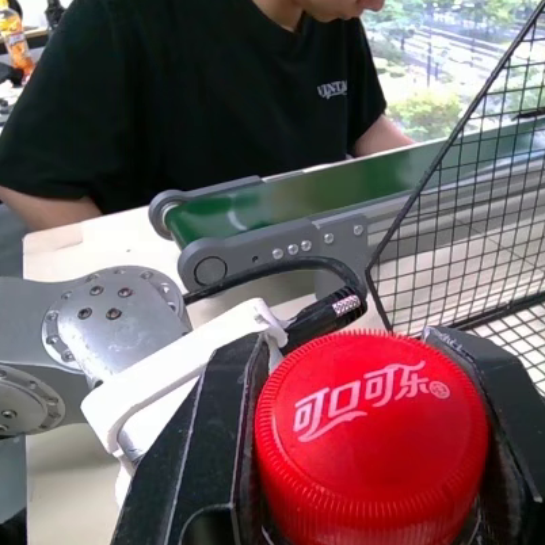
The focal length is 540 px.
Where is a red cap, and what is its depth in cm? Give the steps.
Pixel: (370, 450)
Edges: (256, 454), (486, 454)
Apparent size = 486 - 256 = 230 px
Physical size ≈ 2.9 cm
Depth = focal length * physical size / apparent size = 540 * 2.9 / 230 = 6.8 cm
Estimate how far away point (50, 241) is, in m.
0.563
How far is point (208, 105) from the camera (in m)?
0.685
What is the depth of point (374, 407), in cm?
6.9
